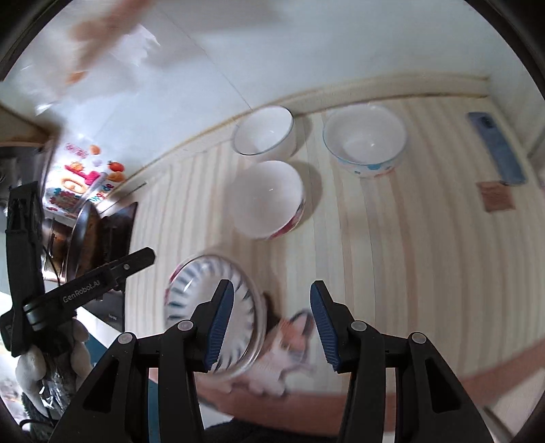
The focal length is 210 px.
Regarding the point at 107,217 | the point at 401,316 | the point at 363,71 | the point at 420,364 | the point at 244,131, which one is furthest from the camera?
the point at 107,217

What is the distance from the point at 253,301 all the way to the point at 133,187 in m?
0.588

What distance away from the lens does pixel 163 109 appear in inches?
13.23

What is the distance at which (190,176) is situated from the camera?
1.451ft

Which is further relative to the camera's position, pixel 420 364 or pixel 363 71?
pixel 363 71

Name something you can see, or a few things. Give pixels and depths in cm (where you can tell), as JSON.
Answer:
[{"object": "brown coaster", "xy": [495, 196]}, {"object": "pan", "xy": [85, 234]}, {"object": "striped cloth-covered table", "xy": [425, 256], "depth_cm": 21.4}, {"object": "blue phone", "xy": [497, 150]}, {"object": "blue-striped bowl", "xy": [193, 291], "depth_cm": 34.7}]

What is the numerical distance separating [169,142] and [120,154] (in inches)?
6.71

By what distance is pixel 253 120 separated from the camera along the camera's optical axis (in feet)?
1.205

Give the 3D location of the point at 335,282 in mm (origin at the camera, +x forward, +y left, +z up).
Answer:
(260, -83, -70)

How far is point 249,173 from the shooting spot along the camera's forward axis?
332 mm

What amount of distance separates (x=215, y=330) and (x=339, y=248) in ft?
0.726

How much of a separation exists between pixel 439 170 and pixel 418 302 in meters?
0.189

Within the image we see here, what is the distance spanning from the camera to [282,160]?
34.0 cm

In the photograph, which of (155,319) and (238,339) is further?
(155,319)

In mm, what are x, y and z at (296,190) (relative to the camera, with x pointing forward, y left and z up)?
(306, -37, 56)

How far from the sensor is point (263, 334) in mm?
260

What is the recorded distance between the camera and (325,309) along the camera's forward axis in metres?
0.089

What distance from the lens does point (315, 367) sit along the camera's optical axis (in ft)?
0.774
